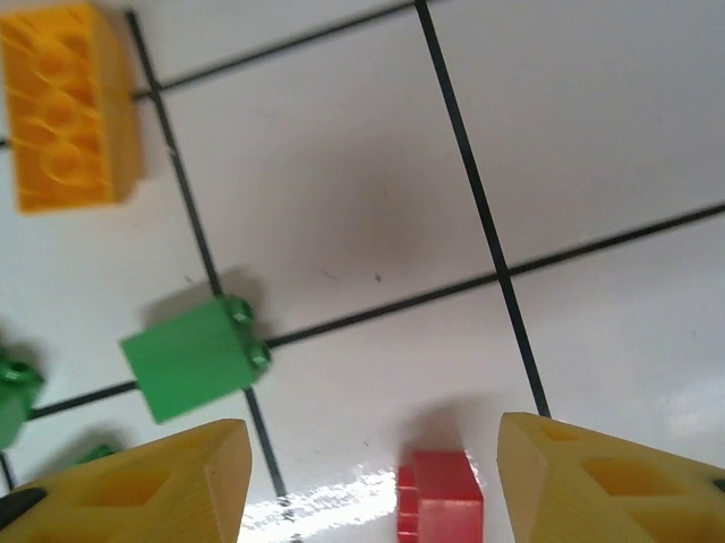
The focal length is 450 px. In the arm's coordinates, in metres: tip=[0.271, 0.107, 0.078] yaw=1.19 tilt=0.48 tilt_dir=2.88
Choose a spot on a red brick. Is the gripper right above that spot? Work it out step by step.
Red brick: pixel (440, 498)
Going straight down, the gripper lands at: (382, 374)
Offset right in the image ~ 0.018 m
Offset up in the image ~ -0.032 m
Image right, in the arm's axes = (cos(yaw), sin(yaw)) = (cos(1.19), sin(1.19)) = (0.372, 0.928)
Image up, in the arm's axes = (-sin(yaw), cos(yaw)) = (-0.928, 0.372)
Move = offset right * image right + offset up * image up = 0.018 * (0.372, 0.928) + (-0.032) * (-0.928, 0.372) = (0.036, 0.005) m
New position = tip + move = (0.271, 0.107) + (0.036, 0.005) = (0.307, 0.112) m
Distance to move = sqrt(0.036**2 + 0.005**2) = 0.036 m
Lined up (within 0.02 m)? 0.036 >= 0.02, so no
